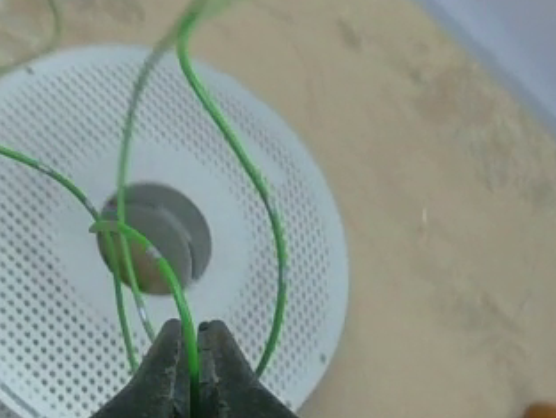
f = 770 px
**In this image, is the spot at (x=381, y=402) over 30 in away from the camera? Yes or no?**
No.

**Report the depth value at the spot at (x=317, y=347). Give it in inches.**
From the viewpoint of this photo, the spot at (x=317, y=347) is 14.2 in away.

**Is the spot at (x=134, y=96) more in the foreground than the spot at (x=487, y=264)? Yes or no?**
Yes.

